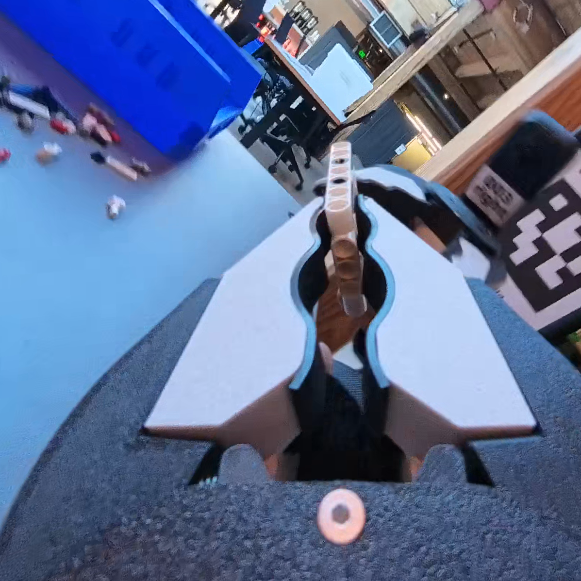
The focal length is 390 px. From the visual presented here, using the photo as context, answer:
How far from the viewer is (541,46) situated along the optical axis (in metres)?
4.041

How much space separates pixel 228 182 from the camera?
478 mm

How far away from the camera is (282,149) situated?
3445 millimetres

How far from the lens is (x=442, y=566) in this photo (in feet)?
0.156

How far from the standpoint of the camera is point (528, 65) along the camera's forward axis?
13.817 feet

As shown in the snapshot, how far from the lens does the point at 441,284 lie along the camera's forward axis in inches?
3.57

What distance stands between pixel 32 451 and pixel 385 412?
15.5 cm

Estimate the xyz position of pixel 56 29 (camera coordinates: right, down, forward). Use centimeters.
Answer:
(-19.9, -22.8, 34.7)

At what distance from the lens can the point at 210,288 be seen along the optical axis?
98 millimetres

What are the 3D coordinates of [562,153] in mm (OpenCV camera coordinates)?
(173, -87, 217)

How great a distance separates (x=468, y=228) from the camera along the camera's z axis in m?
0.245

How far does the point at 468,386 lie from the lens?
6.9 centimetres

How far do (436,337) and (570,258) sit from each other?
580 millimetres

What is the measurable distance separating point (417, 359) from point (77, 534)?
0.187 feet

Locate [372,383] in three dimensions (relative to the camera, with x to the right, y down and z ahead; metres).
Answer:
(0.016, 0.017, 0.075)

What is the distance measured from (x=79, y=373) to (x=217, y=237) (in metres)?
0.195
